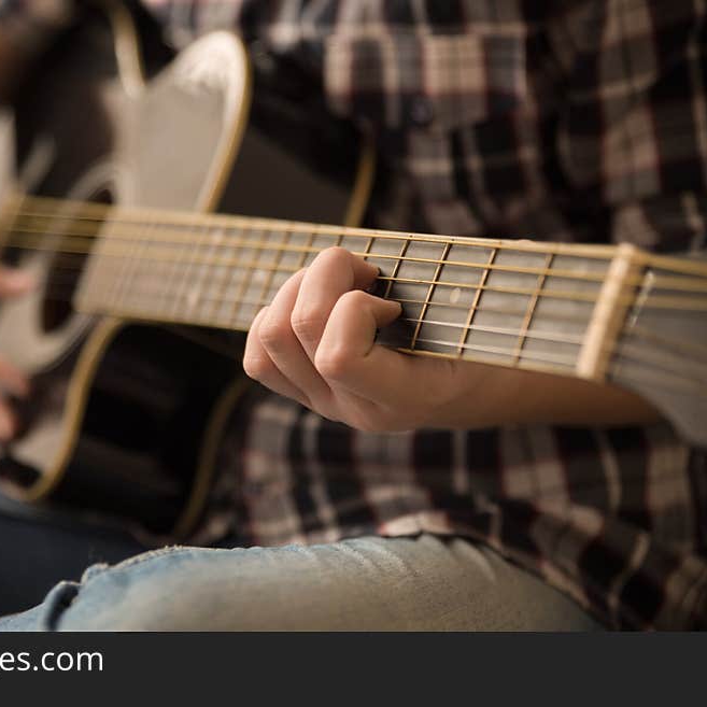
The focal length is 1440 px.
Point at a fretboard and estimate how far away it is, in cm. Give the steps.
Pixel: (411, 268)
Endpoints: (19, 229), (592, 307)
Apparent span = sqrt((592 - 19)^2 + (307 - 229)^2) = 578 px
Actual span ≈ 24.0 cm
Depth = focal length * actual span / apparent span = 1440 * 24.0 / 578 = 59.8 cm
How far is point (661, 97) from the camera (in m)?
0.766
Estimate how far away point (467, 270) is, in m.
0.574
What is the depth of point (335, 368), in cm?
59.3
